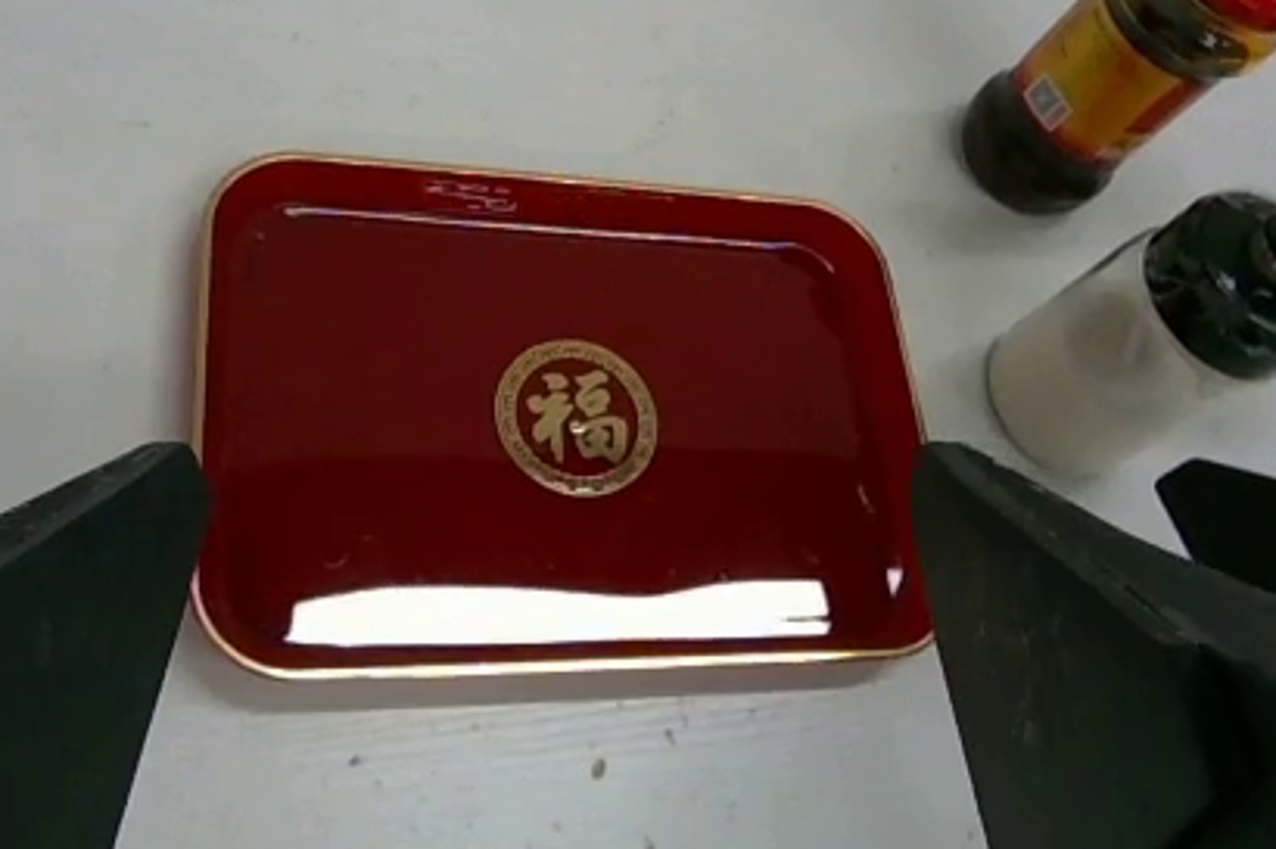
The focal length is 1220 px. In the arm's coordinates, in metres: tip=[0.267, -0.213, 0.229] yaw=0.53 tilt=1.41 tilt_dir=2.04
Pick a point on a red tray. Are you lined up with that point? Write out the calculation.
Red tray: at (533, 421)
Going straight down, the gripper lands at: (307, 773)
Error right in the picture: about 0.059 m
Error up in the picture: about 0.111 m
Picture right, in the arm's axes = (cos(yaw), sin(yaw)) = (cos(0.53), sin(0.53)) = (0.863, 0.506)
Picture up, in the arm's axes = (-sin(yaw), cos(yaw)) = (-0.506, 0.863)
Move = error right * picture right + error up * picture up = 0.059 * (0.863, 0.506) + 0.111 * (-0.506, 0.863) = (-0.005, 0.126) m
Goal = tip + move = (0.267, -0.213) + (-0.005, 0.126) = (0.262, -0.087) m
Length of the move = sqrt((-0.005)^2 + 0.126^2) = 0.126 m
Lined up (within 0.02 m)? 0.126 >= 0.02, so no
